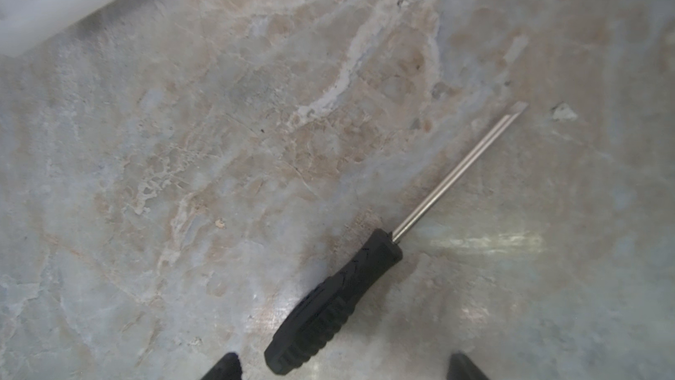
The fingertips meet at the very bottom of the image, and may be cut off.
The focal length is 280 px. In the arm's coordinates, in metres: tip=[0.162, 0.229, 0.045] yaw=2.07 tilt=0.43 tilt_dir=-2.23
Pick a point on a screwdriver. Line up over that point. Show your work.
Screwdriver: at (333, 302)
Where the gripper would land: (370, 323)
Offset right in the image ≈ -0.013 m
Offset up in the image ≈ 0.013 m
Image right, in the arm's axes = (cos(yaw), sin(yaw)) = (cos(2.07), sin(2.07)) = (-0.479, 0.878)
Image up, in the arm's axes = (-sin(yaw), cos(yaw)) = (-0.878, -0.479)
Move = offset right · image right + offset up · image up = -0.013 · (-0.479, 0.878) + 0.013 · (-0.878, -0.479) = (-0.005, -0.018) m
Goal = tip + move = (0.162, 0.229) + (-0.005, -0.018) = (0.157, 0.211) m
Distance to move = √((-0.005)² + (-0.018)²) = 0.019 m
Already lined up (within 0.02 m)? 0.019 < 0.02, so yes
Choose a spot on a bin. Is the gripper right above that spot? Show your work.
Bin: at (33, 7)
Where the gripper would land: (370, 323)
Offset right in the image ≈ -0.128 m
Offset up in the image ≈ 0.121 m
Image right, in the arm's axes = (cos(yaw), sin(yaw)) = (cos(2.07), sin(2.07)) = (-0.479, 0.878)
Image up, in the arm's axes = (-sin(yaw), cos(yaw)) = (-0.878, -0.479)
Move = offset right · image right + offset up · image up = -0.128 · (-0.479, 0.878) + 0.121 · (-0.878, -0.479) = (-0.045, -0.170) m
Goal = tip + move = (0.162, 0.229) + (-0.045, -0.170) = (0.117, 0.059) m
Distance to move = √((-0.045)² + (-0.170)²) = 0.176 m
Lined up (within 0.02 m)? 0.176 ≥ 0.02, so no
